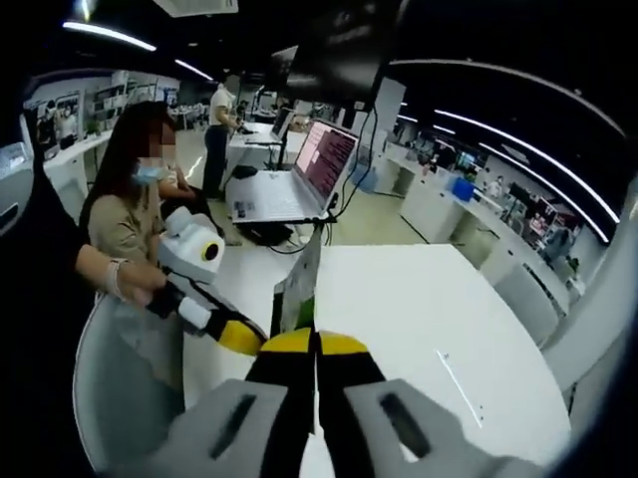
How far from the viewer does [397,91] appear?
3.538 metres

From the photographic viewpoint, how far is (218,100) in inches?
61.99

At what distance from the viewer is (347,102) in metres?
0.332

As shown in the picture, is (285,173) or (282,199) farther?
(285,173)

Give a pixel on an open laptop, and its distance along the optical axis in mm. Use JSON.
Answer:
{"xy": [299, 174], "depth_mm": 747}

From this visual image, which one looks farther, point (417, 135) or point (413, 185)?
point (417, 135)

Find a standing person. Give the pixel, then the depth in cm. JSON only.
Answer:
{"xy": [219, 119], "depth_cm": 165.4}

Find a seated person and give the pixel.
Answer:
(130,199)

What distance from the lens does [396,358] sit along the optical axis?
39.7 cm

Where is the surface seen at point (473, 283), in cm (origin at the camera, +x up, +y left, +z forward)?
(-19.4, -67.8, 71.2)

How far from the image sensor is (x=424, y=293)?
603 millimetres

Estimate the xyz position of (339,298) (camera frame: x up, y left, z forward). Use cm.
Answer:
(-15.4, -5.9, 52.4)

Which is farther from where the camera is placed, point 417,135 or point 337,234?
point 417,135

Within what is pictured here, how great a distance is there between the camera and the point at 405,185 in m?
3.486

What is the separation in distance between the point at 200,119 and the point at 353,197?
4.594 meters

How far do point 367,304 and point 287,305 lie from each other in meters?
0.400

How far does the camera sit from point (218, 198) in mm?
2253

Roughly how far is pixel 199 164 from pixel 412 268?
11.831ft

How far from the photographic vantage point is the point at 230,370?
1.000 ft

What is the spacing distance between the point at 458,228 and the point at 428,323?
2.691 metres

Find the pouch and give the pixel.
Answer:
(298, 289)
